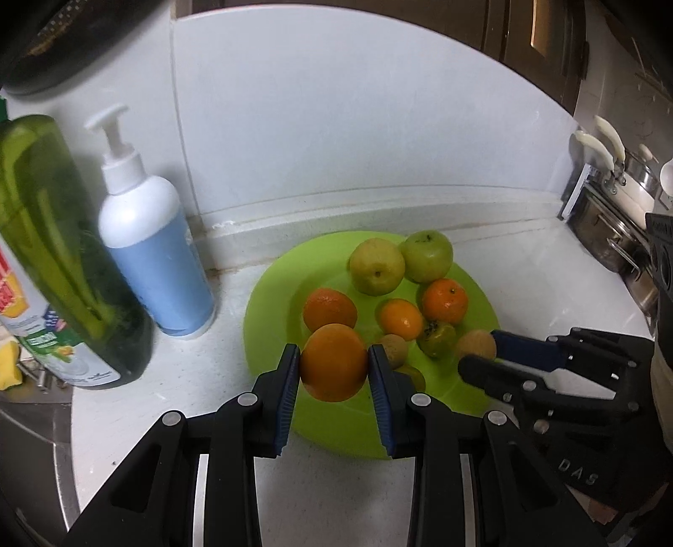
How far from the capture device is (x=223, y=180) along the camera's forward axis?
0.20 m

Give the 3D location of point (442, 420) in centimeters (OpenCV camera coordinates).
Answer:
(3.4, 4.1, 6.7)

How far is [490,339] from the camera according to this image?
0.14 meters

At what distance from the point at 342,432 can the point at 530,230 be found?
0.47 metres

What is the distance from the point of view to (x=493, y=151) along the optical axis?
0.891 feet

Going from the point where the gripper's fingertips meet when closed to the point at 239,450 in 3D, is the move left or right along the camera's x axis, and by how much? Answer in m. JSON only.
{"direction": "left", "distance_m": 0.025}

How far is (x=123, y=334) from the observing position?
14.6cm

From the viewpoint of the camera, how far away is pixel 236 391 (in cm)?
17.4

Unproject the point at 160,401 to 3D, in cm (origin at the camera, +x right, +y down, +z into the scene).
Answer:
(-13.8, 9.2, 15.8)

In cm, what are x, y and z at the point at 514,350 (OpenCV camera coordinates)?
(11.6, 4.1, 13.1)

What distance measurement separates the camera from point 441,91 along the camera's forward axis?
0.635 ft

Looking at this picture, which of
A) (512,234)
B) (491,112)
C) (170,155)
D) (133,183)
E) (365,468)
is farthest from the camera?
(512,234)

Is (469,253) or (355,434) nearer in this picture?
(355,434)

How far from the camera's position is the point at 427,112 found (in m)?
0.21

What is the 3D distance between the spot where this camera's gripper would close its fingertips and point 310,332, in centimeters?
7.6

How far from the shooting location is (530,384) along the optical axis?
89 millimetres

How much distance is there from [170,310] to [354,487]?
7.05 inches

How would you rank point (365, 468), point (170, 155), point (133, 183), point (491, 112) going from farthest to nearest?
point (491, 112), point (170, 155), point (365, 468), point (133, 183)

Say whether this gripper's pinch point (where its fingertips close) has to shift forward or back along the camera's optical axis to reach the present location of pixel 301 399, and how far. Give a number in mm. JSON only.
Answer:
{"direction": "forward", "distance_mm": 29}

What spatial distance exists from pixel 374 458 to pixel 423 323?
111 mm

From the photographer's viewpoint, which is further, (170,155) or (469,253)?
(469,253)

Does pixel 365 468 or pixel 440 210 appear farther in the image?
pixel 440 210

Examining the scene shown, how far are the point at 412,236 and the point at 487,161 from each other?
7.78 inches

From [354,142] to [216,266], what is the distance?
186 mm

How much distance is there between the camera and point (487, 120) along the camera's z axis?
23.1 cm

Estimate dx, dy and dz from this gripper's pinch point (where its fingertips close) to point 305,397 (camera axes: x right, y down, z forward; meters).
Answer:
(-0.018, 0.040, 0.032)

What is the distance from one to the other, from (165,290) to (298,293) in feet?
0.37
